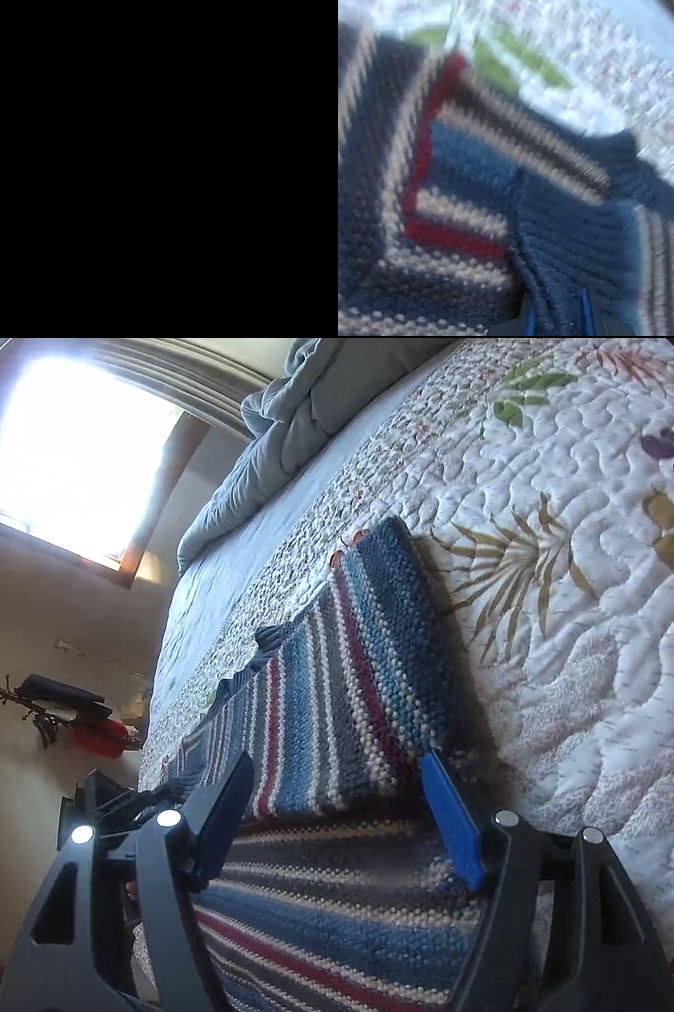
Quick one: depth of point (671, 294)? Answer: 19 cm or so.
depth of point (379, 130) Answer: Approximately 12 cm.
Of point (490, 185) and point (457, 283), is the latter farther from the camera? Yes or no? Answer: No
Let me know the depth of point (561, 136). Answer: Maybe 18 cm.
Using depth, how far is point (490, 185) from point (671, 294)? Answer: It comes to 15 cm.
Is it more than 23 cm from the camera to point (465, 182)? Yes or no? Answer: No
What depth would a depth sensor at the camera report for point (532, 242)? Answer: Point (532, 242) sits about 14 cm away.
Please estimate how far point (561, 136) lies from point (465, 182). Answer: ~7 cm
